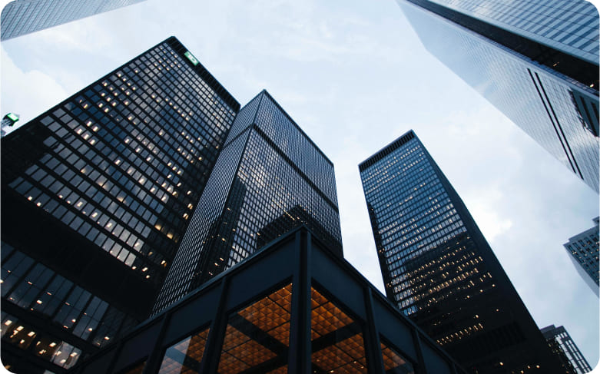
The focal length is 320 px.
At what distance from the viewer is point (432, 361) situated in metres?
20.4

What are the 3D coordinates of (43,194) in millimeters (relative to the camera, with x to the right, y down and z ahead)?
(-44818, 1342, 55594)

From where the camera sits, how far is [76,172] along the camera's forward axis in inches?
2500

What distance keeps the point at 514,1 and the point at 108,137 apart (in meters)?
96.5

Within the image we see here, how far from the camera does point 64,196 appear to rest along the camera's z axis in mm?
58562

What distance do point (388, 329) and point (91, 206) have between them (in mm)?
63979

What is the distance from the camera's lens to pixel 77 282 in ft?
174

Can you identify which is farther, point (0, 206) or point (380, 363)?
point (0, 206)

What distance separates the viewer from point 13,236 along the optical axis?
1880 inches

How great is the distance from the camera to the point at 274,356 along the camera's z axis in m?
13.7

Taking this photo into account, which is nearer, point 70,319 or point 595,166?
point 70,319

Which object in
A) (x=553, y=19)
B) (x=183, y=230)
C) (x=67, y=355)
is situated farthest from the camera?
(x=183, y=230)

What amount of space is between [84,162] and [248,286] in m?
66.5

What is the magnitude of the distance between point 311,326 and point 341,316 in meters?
2.22

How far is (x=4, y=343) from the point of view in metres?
40.9

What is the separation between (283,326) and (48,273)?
173ft

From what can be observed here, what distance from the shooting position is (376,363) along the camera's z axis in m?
14.4

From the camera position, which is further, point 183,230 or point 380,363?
point 183,230

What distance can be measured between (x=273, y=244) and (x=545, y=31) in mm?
70332

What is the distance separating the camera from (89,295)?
53562mm

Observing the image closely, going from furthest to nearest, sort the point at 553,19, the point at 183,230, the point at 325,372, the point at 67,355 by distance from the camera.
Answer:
the point at 183,230 > the point at 553,19 > the point at 67,355 > the point at 325,372

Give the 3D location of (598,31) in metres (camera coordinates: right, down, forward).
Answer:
(45.33, -23.60, 48.41)

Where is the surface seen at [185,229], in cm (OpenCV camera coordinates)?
(-2819, 1040, 7838)
